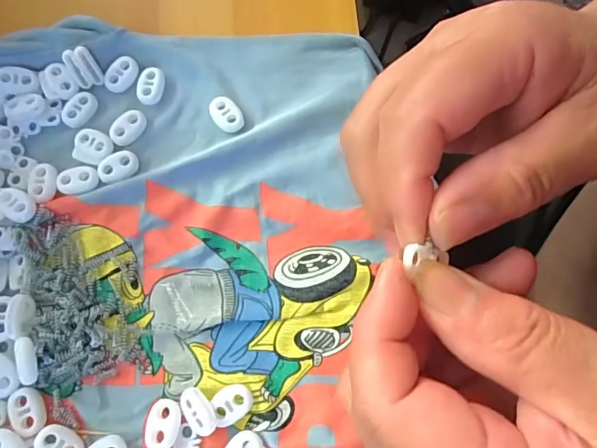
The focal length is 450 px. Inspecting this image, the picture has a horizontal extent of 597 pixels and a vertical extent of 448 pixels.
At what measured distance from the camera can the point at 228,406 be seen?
0.21 meters

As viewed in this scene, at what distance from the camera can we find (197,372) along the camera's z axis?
8.58 inches

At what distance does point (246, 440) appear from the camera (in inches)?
8.15

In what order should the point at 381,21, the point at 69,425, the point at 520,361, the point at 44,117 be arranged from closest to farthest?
the point at 520,361 < the point at 69,425 < the point at 44,117 < the point at 381,21

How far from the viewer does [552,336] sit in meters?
0.12

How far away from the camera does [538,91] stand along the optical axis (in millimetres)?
134

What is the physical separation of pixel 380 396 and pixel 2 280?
210 mm

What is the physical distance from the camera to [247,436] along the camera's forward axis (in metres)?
0.21

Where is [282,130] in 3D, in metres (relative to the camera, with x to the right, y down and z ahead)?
(-0.009, -0.051, 0.250)

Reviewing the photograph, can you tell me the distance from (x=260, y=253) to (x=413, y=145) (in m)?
0.12

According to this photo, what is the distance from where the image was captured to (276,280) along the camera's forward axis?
0.751 ft

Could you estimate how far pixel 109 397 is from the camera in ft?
0.70

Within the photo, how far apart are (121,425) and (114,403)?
1.1 centimetres

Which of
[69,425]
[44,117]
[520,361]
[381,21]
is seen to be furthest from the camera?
[381,21]

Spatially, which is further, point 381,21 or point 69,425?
point 381,21

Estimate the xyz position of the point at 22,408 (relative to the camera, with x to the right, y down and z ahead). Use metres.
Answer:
(-0.130, 0.087, 0.207)

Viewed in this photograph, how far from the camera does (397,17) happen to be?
0.54m

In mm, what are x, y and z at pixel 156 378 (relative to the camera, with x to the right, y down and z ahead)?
(-69, 75, 218)

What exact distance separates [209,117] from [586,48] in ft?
0.59

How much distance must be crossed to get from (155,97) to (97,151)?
4.5cm

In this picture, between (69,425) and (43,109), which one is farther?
(43,109)

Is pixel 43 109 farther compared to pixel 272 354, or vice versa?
pixel 43 109

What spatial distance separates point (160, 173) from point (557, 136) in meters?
0.18
